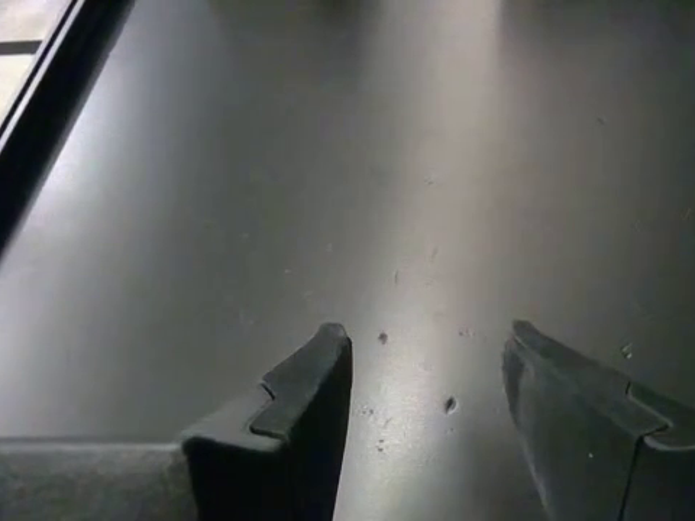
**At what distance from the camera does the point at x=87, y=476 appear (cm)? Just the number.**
3.6

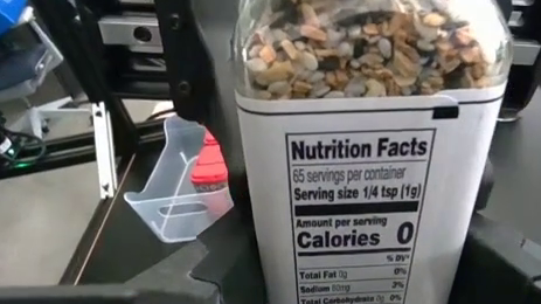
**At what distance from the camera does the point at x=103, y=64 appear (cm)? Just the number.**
15.0

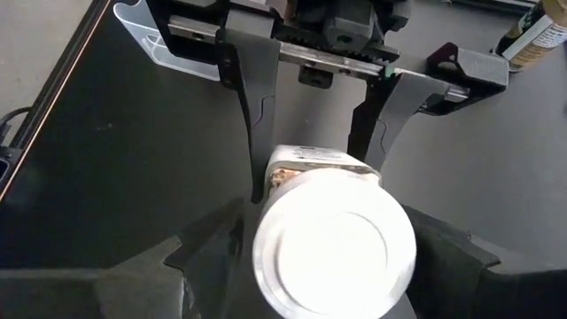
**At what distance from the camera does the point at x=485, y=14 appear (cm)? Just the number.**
47.3

